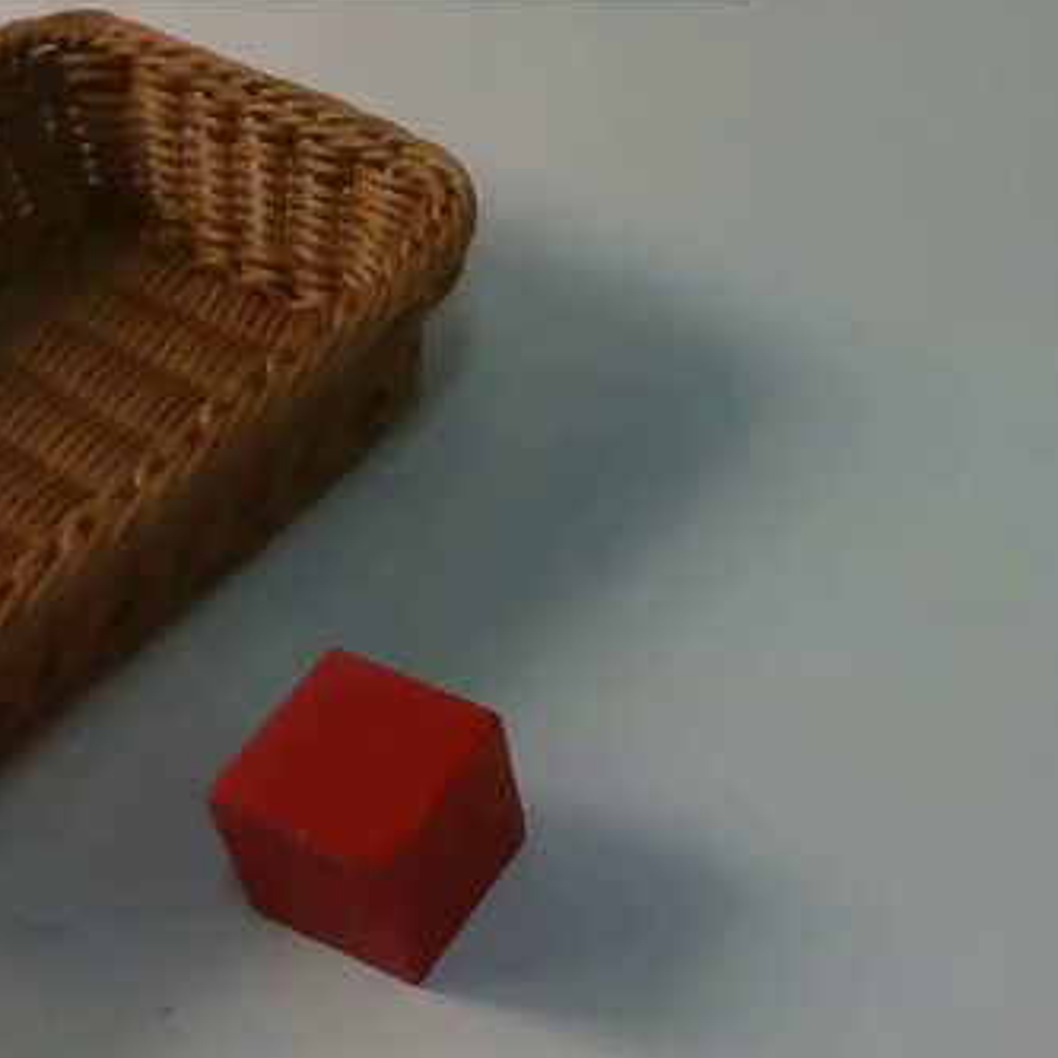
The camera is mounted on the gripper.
Does the cube at (373,811) fit in 12 centimetres of space side to side? Return a boolean. True
Now determine: the cube at (373,811) or the basket at (150,52), which is farther from the camera? The basket.
